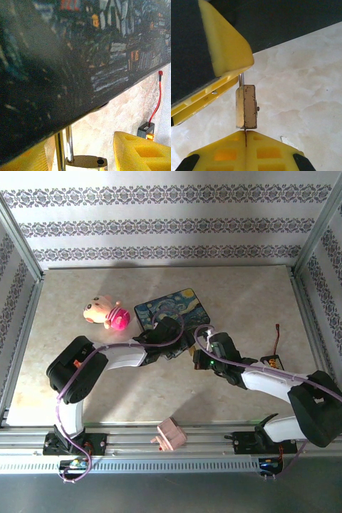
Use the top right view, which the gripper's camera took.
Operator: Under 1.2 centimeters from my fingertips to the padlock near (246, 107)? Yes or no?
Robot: No
